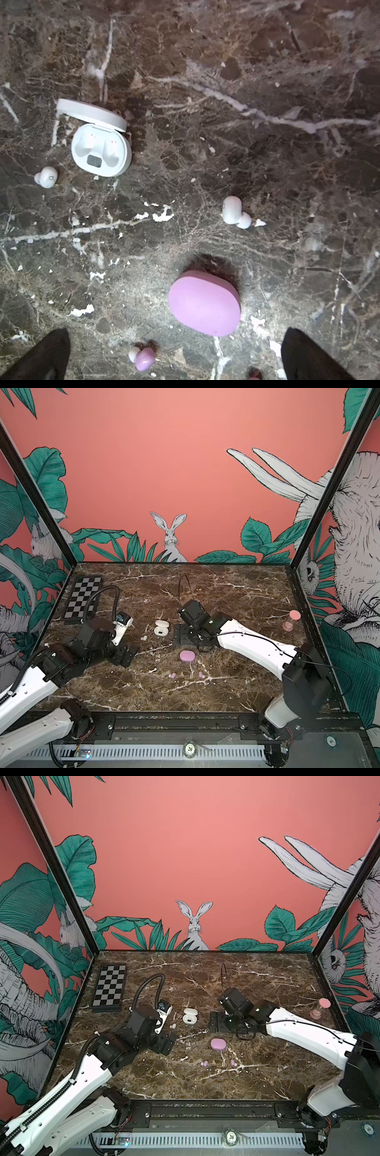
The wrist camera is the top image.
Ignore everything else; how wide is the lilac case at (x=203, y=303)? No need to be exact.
6 centimetres

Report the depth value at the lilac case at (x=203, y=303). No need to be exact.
18 centimetres

